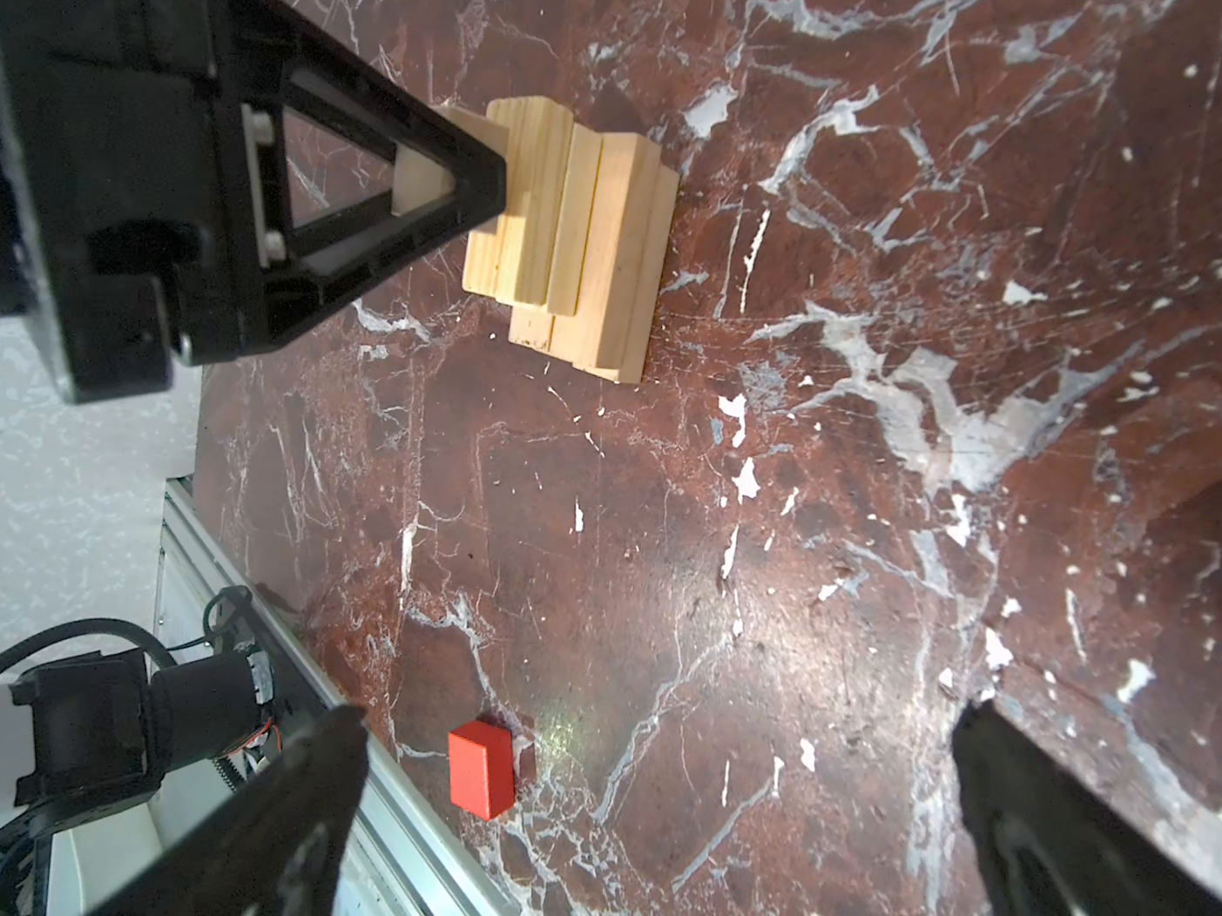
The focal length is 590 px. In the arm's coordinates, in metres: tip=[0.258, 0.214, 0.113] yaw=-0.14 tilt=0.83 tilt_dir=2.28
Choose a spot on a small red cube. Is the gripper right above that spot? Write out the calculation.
Small red cube: pixel (481, 747)
Going straight down, the gripper lands at: (871, 590)
Gap right in the picture ≈ -0.174 m
Gap up in the picture ≈ -0.091 m
Picture right, in the arm's axes = (cos(yaw), sin(yaw)) = (cos(-0.14), sin(-0.14)) = (0.990, -0.140)
Picture up, in the arm's axes = (-sin(yaw), cos(yaw)) = (0.140, 0.990)
Move = gap right × picture right + gap up × picture up = -0.174 × (0.990, -0.140) + (-0.091) × (0.140, 0.990) = (-0.185, -0.066) m
New position = tip + move = (0.258, 0.214) + (-0.185, -0.066) = (0.073, 0.148) m
Distance to move = √((-0.185)² + (-0.066)²) = 0.196 m
Lined up (within 0.02 m)? 0.196 ≥ 0.02, so no
